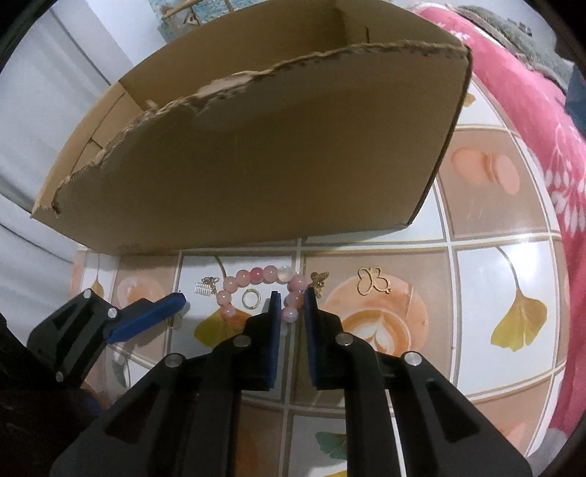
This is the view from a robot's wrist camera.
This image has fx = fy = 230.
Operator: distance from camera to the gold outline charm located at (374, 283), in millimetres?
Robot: 123 mm
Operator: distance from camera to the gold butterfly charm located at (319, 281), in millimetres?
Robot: 133 mm
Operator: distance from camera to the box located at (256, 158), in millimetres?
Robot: 73 mm
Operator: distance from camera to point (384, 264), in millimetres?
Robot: 126 mm
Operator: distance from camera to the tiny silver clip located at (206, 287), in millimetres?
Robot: 151 mm
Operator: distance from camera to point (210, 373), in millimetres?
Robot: 61 mm
